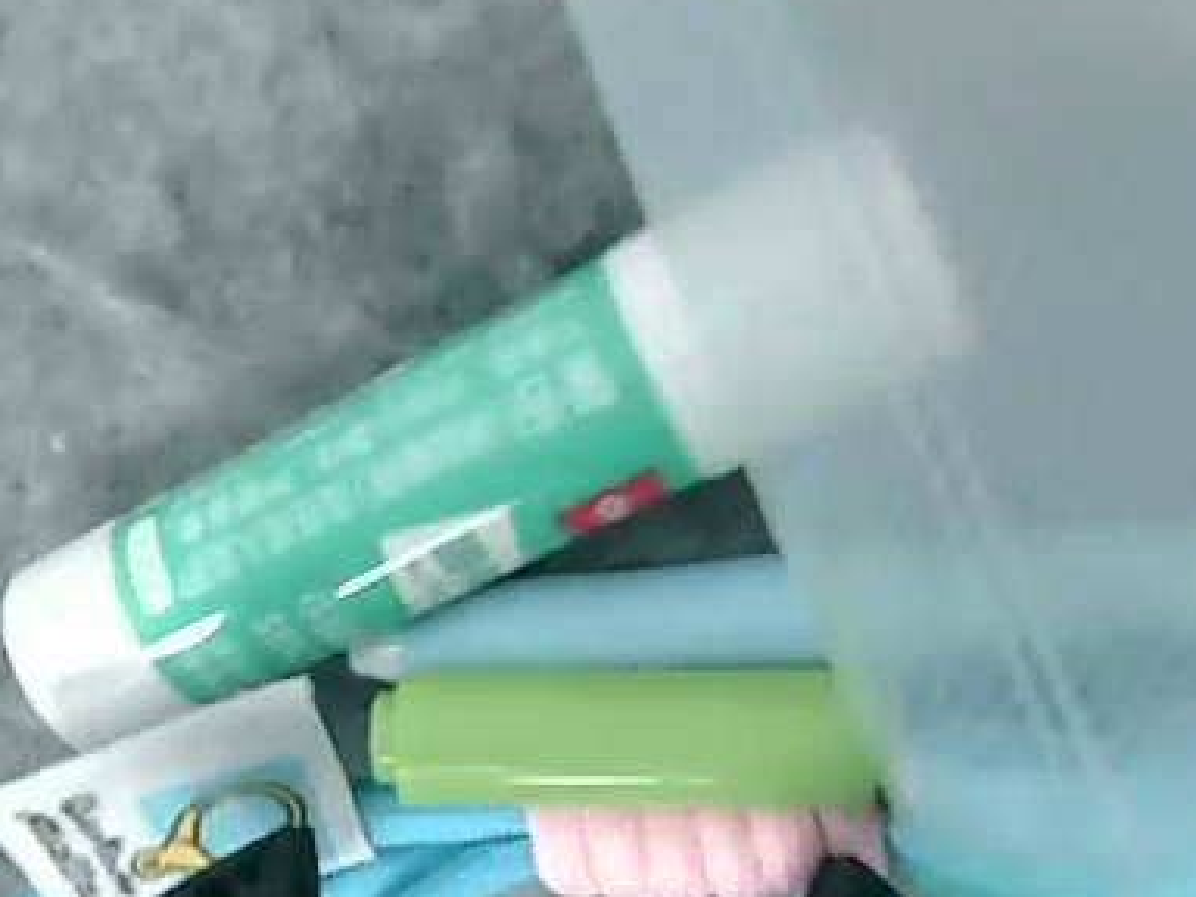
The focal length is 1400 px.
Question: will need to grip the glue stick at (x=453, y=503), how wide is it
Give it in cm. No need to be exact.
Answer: About 2 centimetres.

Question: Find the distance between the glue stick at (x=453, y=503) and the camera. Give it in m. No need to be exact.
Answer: I'd say 0.12 metres.

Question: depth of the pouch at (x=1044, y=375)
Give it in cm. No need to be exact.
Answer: That's 12 centimetres.

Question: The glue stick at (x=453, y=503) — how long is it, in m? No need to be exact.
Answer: Around 0.09 metres, longest side.

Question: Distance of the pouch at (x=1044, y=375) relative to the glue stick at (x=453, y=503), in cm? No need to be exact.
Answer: About 5 centimetres, straight-line.

